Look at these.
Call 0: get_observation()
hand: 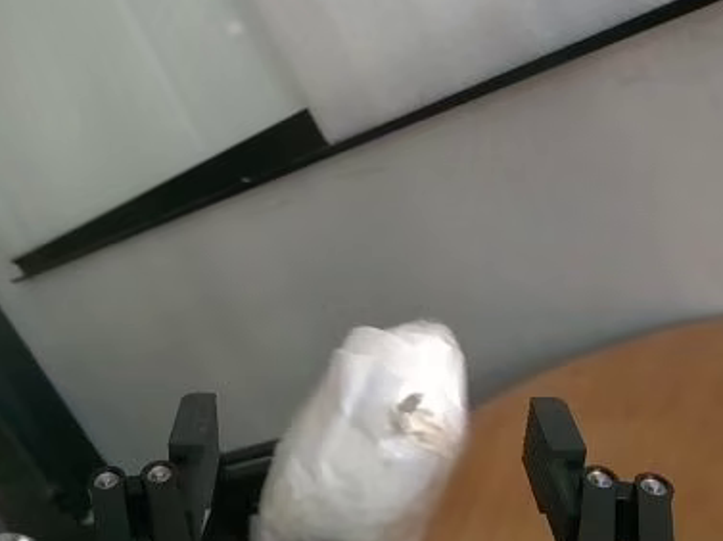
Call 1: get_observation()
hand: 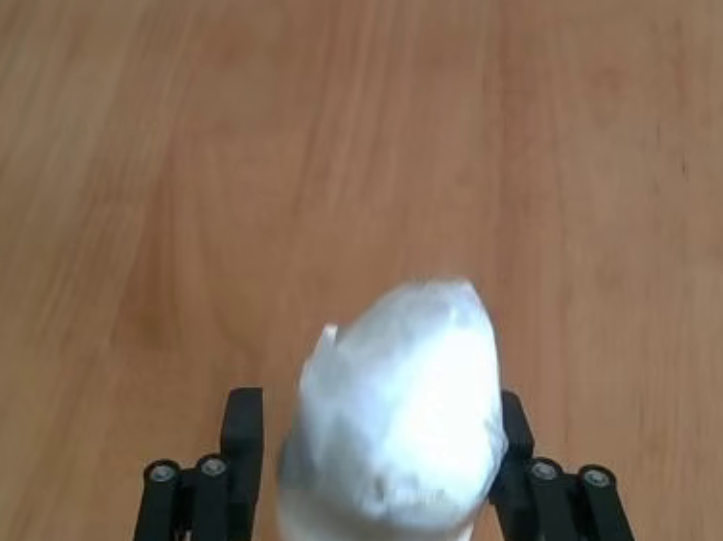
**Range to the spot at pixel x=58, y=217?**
Roughly 36.3 centimeters.

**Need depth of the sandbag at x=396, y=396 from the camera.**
Roughly 13.6 centimeters.

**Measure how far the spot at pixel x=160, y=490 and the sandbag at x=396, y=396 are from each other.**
Roughly 4.6 centimeters.

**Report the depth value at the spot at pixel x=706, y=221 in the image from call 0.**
Roughly 57.9 centimeters.

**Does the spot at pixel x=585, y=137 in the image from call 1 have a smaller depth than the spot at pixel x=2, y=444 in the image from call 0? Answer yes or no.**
Yes.

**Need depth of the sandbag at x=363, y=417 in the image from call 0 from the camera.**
Roughly 19.3 centimeters.

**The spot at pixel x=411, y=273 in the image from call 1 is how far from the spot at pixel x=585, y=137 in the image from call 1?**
Roughly 8.3 centimeters.

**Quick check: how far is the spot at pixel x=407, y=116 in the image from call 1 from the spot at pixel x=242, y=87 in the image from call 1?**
Roughly 9.0 centimeters.

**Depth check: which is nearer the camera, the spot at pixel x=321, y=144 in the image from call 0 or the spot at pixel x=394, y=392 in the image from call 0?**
The spot at pixel x=394, y=392 in the image from call 0.

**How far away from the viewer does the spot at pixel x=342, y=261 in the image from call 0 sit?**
Roughly 91.9 centimeters.

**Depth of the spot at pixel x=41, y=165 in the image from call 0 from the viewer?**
Roughly 143.6 centimeters.

